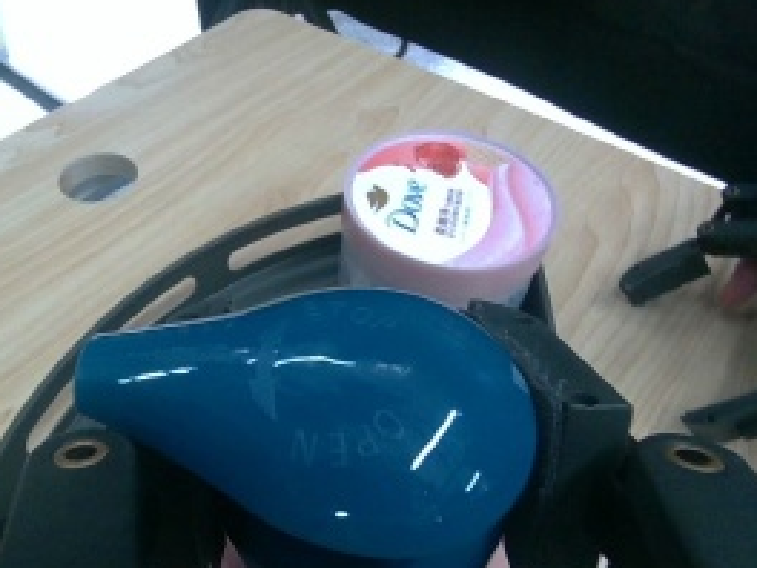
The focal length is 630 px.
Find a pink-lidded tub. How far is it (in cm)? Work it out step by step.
Position in the image: (451, 207)
Edge pixels: (346, 198), (549, 237)
Size in the image = sqrt((549 - 346)**2 + (237 - 198)**2) = 207 px
Real size ~ 8.8 cm
Depth = focal length * real size / size in the image = 630 * 8.8 / 207 = 26.8 cm
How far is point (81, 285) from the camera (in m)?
0.342
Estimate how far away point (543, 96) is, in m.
1.241
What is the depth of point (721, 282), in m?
0.346
